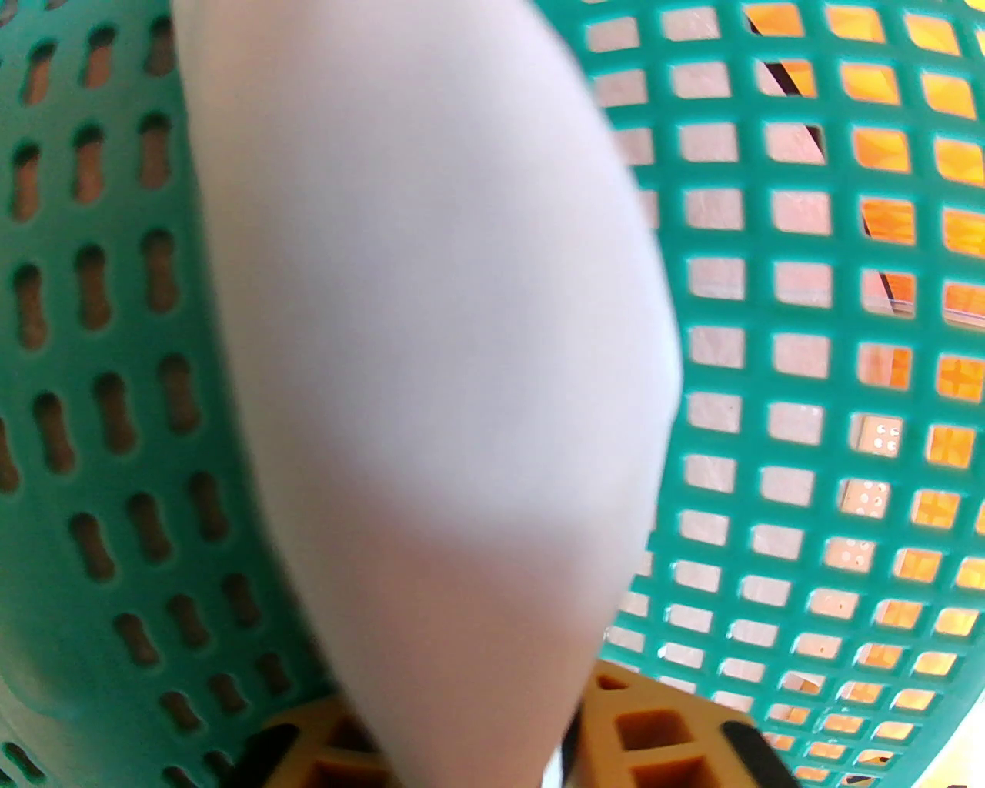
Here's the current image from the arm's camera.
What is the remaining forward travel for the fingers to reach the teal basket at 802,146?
17.1 centimetres from the fingertips.
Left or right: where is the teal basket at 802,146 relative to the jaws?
Pretty sure it's right.
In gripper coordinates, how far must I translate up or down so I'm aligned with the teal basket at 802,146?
It's 11.2 centimetres up in the gripper's frame.
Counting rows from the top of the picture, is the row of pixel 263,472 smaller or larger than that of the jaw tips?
The row number is smaller for pixel 263,472.
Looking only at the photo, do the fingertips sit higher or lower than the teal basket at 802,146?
In the photo, the fingertips appear lower than the teal basket at 802,146.
